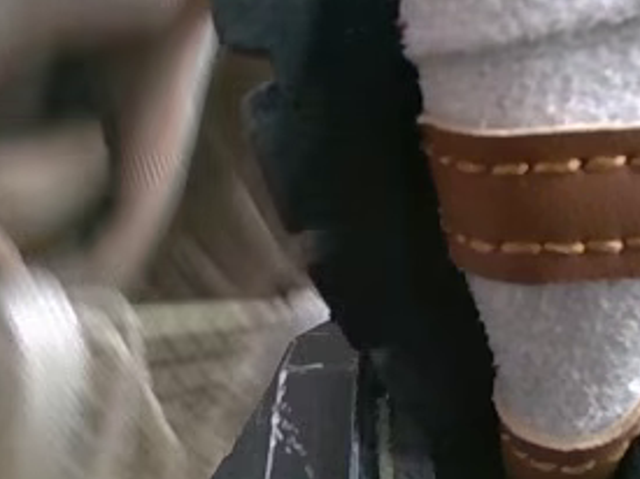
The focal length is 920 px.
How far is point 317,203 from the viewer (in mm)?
64

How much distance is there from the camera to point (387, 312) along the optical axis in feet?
0.215

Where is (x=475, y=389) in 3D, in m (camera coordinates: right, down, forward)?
(0.012, 0.011, 0.067)

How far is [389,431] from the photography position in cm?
6.9

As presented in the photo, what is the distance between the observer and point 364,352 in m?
0.068

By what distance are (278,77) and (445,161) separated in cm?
1.3

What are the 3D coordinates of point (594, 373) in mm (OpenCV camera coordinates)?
(18, 9, 60)

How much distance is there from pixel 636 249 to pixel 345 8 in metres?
0.024

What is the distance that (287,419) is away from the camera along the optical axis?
0.228 feet

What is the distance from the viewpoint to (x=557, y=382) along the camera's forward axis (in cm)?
6.1

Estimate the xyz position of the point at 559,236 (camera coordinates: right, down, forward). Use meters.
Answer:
(0.015, 0.000, 0.057)

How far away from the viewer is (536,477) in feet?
0.216

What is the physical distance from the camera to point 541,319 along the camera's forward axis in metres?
0.059

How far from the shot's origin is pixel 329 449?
2.60 inches

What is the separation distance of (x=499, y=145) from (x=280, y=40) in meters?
0.016
